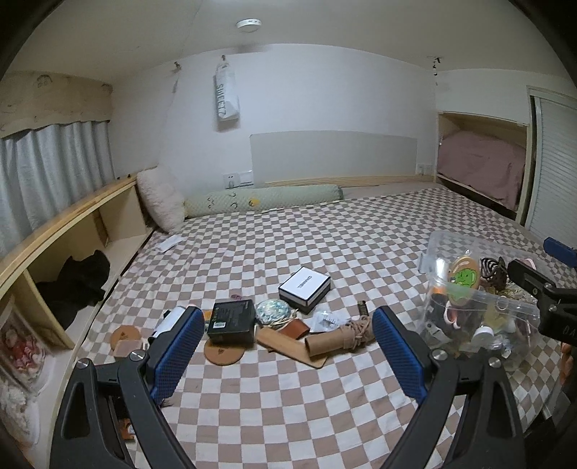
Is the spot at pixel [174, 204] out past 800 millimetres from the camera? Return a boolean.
True
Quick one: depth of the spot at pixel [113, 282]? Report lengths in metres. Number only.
0.601
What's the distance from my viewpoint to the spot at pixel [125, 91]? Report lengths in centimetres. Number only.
80.6
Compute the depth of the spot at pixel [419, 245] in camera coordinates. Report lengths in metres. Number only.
0.770
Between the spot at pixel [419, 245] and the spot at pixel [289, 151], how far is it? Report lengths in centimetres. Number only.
86.2
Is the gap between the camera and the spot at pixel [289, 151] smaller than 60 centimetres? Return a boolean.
False
